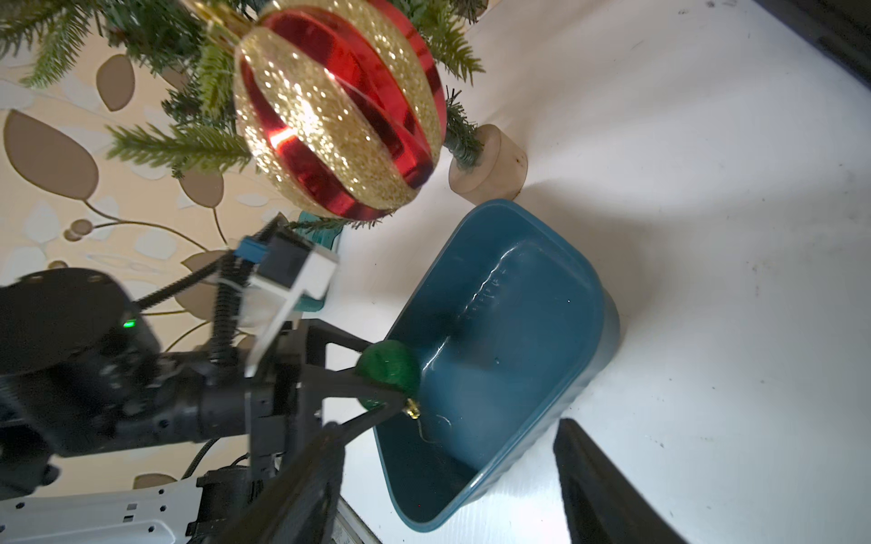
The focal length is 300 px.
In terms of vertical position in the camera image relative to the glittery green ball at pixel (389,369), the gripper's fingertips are further down.
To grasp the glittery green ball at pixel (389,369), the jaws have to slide left.
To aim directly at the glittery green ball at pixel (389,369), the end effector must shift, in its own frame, down.
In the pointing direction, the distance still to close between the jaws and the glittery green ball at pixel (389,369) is 14.1 centimeters.
